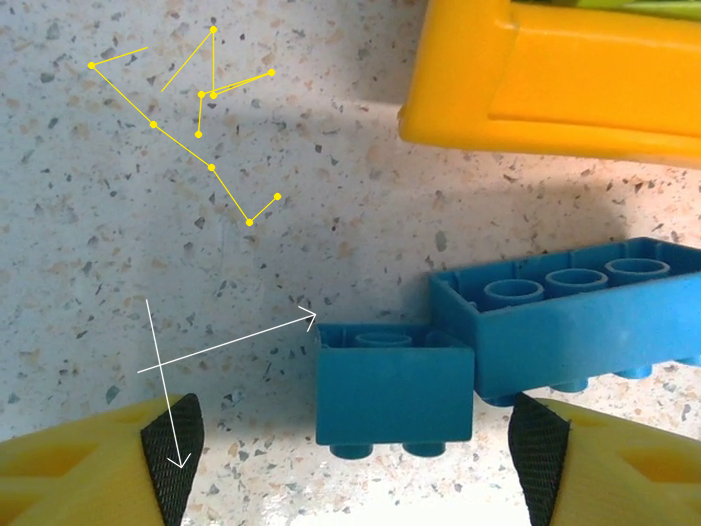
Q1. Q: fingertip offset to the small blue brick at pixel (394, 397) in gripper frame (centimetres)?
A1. 0.8 right, 1.1 up, 0.4 back

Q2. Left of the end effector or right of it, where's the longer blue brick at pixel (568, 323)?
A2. right

